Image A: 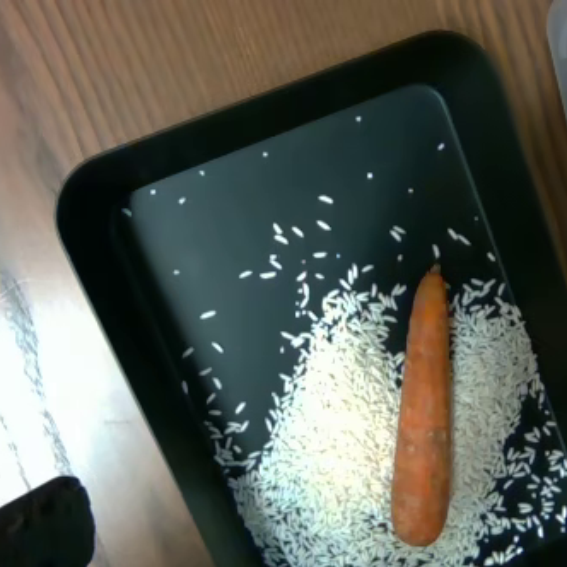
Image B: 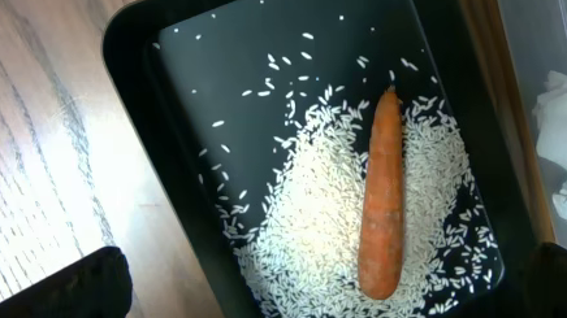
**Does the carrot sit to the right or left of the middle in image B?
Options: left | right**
right

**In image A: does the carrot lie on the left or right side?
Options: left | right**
right

